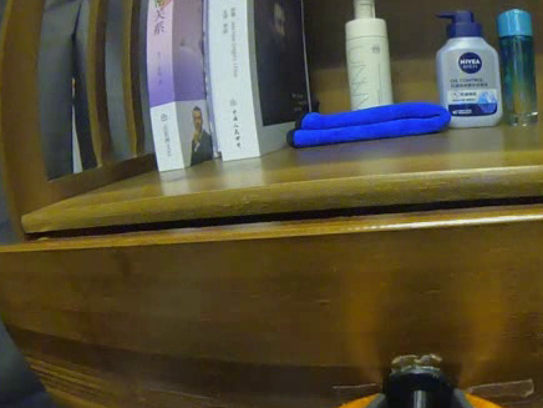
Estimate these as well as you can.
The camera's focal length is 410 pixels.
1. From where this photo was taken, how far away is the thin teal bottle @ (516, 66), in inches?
12.7
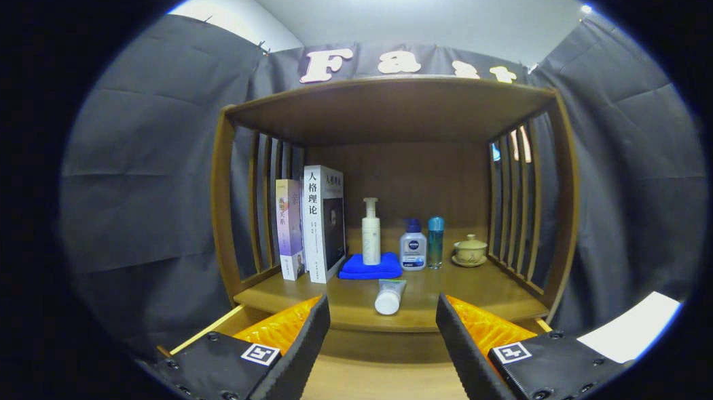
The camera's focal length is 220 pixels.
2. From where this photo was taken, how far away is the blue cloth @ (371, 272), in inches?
17.4
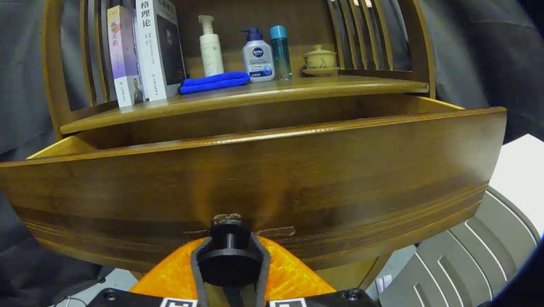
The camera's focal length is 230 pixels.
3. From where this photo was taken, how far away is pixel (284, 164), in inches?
5.1
